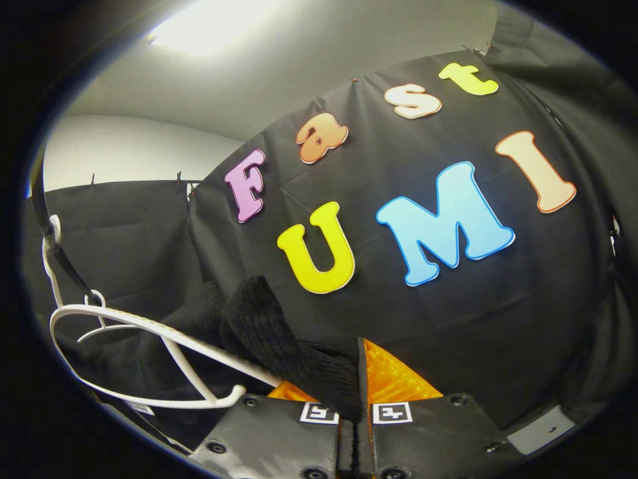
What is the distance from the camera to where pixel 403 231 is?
61.1 centimetres

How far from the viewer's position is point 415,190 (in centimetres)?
60.9

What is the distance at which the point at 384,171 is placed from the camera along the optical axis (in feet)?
2.22

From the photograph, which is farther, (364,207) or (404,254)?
(364,207)

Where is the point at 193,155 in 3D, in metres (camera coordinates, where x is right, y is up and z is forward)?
(-1.585, 1.152, 2.245)

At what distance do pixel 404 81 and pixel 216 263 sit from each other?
127.2 centimetres

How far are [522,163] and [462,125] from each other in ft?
0.82

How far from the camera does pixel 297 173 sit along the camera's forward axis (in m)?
0.89

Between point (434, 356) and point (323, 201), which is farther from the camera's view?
point (323, 201)

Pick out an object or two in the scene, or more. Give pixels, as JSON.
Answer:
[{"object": "tilted white hanger", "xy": [144, 337]}, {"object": "black garment", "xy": [269, 337]}]

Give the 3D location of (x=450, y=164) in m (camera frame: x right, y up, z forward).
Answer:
(0.386, 0.264, 0.552)

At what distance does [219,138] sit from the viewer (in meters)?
2.50

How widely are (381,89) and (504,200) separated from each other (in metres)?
0.73

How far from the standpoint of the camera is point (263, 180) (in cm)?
98.1

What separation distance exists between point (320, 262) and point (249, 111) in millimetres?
2524

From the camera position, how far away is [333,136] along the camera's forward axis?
2.701 feet

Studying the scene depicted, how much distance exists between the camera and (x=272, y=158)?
980mm

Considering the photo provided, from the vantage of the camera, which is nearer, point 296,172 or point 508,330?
point 508,330
